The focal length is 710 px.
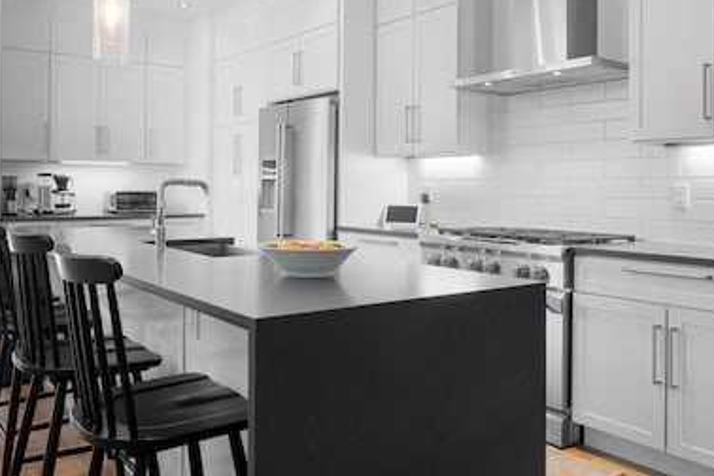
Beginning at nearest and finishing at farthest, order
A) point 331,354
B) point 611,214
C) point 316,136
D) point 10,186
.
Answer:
point 331,354, point 611,214, point 316,136, point 10,186

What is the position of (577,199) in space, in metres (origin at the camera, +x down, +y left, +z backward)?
(-0.23, -1.25, -4.12)

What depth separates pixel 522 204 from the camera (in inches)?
174

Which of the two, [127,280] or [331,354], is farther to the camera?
[127,280]

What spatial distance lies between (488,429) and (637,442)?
1.54 metres

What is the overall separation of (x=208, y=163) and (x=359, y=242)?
2.55 metres

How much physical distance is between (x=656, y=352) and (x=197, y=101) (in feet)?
16.1

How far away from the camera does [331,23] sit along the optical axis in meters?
4.90

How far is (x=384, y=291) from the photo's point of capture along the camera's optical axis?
1839mm

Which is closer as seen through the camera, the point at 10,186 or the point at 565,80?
the point at 565,80

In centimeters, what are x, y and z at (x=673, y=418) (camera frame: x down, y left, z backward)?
(72, -126, -299)

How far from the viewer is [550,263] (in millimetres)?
3334

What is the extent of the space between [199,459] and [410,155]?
2948 millimetres

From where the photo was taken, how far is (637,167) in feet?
12.5

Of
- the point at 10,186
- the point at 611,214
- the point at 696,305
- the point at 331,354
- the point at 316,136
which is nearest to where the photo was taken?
the point at 331,354

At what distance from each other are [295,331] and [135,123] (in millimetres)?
5491

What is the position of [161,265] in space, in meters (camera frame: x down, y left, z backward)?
(0.09, 0.64, -2.32)

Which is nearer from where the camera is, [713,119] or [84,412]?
[84,412]

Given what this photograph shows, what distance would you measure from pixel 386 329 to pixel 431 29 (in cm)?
325

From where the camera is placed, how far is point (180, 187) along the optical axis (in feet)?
22.4

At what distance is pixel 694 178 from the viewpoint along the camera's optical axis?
141 inches

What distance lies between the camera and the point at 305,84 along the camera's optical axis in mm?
5153

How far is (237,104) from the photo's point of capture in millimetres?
6104
